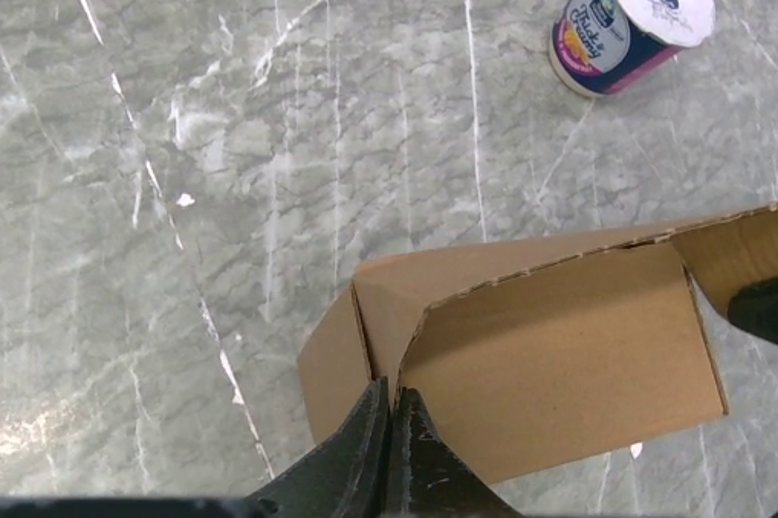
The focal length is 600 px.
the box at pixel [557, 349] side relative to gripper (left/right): Right.
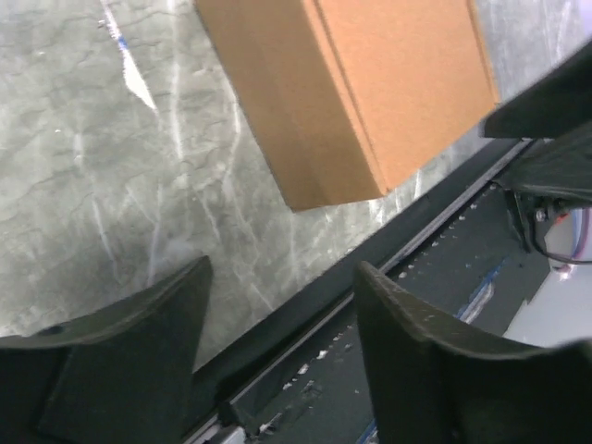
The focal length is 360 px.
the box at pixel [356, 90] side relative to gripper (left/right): Right.
